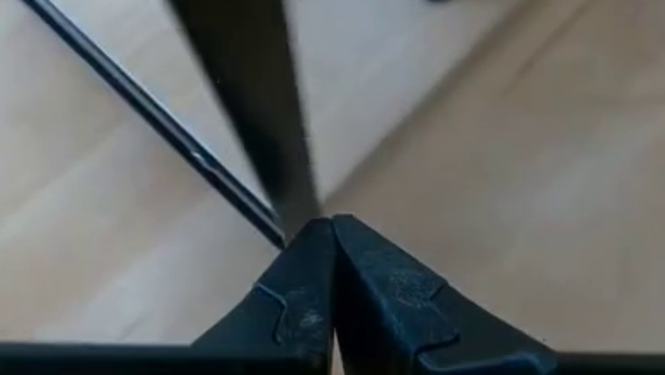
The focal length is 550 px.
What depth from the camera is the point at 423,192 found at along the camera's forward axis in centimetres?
18.8

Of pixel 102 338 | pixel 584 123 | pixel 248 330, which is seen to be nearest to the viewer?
pixel 248 330

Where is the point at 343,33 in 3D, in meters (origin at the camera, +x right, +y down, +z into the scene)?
(0.004, -0.058, 0.203)

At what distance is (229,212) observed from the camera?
18.5 centimetres

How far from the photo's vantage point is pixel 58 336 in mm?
172

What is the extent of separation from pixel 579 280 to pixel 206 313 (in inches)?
4.59

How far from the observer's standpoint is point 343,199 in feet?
0.614

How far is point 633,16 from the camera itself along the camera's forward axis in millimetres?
208

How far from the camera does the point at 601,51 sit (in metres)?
0.204

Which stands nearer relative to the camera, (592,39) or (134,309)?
(134,309)

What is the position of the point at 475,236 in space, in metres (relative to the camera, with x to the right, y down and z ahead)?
(0.045, 0.015, 0.183)

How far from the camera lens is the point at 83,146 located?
0.193m

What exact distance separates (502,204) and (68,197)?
5.85 inches

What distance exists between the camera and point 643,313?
0.177m

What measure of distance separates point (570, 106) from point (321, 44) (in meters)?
0.090

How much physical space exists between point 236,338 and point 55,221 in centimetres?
15.0

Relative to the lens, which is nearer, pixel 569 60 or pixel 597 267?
pixel 597 267

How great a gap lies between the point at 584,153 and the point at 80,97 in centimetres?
18.1

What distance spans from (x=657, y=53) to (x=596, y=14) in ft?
0.081

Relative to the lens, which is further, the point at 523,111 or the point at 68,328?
the point at 523,111

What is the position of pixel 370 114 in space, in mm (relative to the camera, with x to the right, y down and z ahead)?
(13, -26, 196)

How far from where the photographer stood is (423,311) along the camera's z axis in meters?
0.070

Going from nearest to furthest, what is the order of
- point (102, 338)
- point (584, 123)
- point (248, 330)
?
point (248, 330) < point (102, 338) < point (584, 123)
